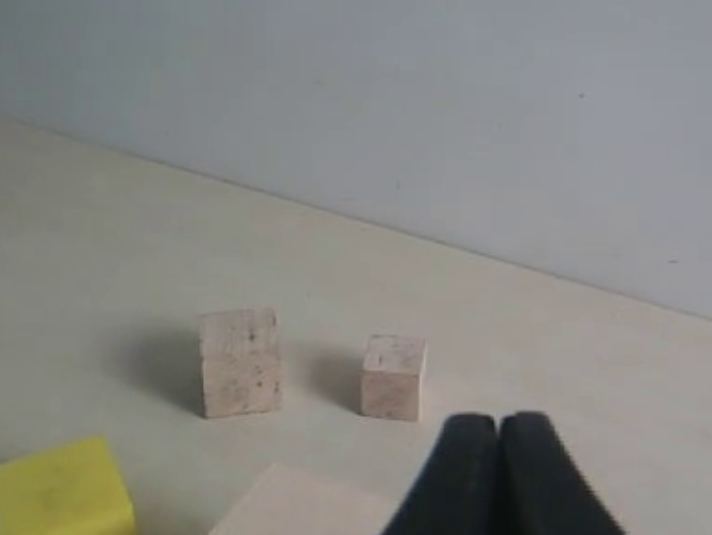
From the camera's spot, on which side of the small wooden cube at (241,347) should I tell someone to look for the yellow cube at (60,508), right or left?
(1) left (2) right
(1)
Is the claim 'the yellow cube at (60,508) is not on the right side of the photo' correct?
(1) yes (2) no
(1)
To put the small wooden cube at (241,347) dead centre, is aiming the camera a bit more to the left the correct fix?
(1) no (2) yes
(2)
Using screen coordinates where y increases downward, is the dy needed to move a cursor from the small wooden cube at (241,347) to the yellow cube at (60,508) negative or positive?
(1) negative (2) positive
(2)
